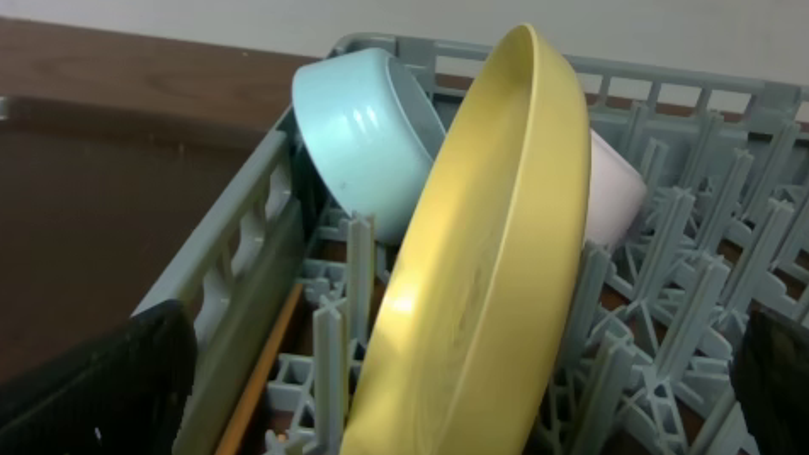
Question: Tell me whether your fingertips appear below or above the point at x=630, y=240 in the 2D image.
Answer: Below

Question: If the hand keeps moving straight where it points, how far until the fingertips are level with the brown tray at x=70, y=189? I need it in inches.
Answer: Around 10.2 inches

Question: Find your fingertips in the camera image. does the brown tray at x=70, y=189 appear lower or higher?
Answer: Higher

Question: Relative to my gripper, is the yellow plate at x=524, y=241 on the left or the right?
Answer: Right

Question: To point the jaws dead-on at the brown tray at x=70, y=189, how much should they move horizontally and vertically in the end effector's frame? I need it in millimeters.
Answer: Left 271 millimeters, then down 109 millimeters

